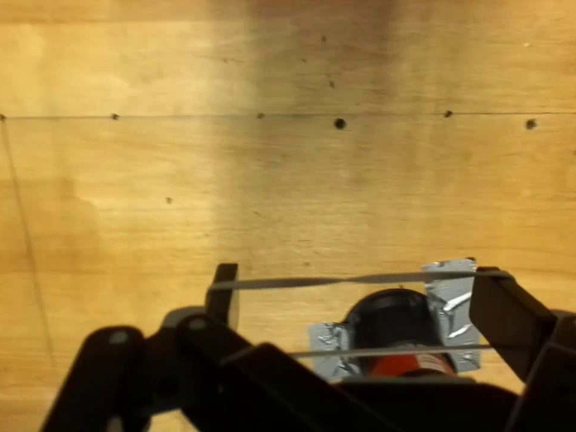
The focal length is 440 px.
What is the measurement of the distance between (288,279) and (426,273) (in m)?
0.131

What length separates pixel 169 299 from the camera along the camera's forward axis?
438 millimetres

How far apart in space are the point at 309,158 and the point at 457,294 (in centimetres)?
19.6

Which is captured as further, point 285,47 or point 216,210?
point 216,210

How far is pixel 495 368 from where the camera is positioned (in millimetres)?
456

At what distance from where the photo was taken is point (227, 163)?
39.6 cm

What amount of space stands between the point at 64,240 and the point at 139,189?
0.314 ft

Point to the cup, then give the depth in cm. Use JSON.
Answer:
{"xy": [397, 324], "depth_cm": 39.6}

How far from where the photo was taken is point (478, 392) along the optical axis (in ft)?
0.311

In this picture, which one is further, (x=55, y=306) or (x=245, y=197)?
(x=55, y=306)

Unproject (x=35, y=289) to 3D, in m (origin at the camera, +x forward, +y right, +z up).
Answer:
(0.441, -0.258, -0.075)

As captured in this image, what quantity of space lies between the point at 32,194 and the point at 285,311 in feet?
0.881

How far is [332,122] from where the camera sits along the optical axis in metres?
0.382

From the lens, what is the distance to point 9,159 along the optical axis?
1.314 ft

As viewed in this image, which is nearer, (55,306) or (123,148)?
(123,148)

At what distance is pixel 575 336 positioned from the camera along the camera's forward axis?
11.3cm

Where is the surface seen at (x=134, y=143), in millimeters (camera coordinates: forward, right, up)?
(392, -139, 65)

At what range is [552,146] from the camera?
38.4 cm

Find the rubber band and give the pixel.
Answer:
(302, 283)
